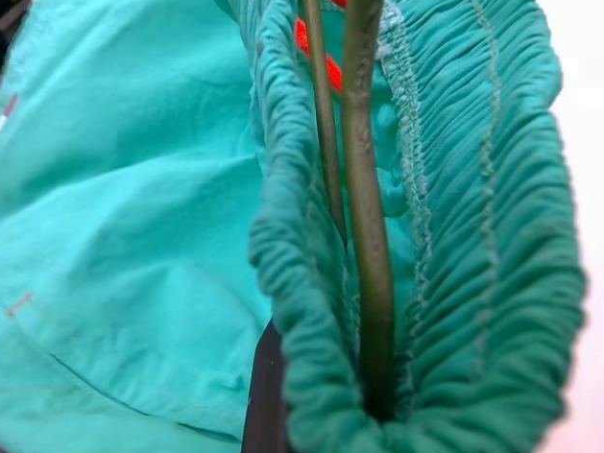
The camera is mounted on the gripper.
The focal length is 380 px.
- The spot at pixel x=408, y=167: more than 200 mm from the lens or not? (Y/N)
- N
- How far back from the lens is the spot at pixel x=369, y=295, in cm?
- 6.3 cm or so.
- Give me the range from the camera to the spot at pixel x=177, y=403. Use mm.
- Estimated at 95 mm.
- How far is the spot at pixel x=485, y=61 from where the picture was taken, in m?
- It's roughly 0.086 m from the lens.
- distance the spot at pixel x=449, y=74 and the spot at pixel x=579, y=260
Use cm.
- Close to 5.5 cm.
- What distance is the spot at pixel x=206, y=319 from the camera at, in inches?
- 4.0 in from the camera.
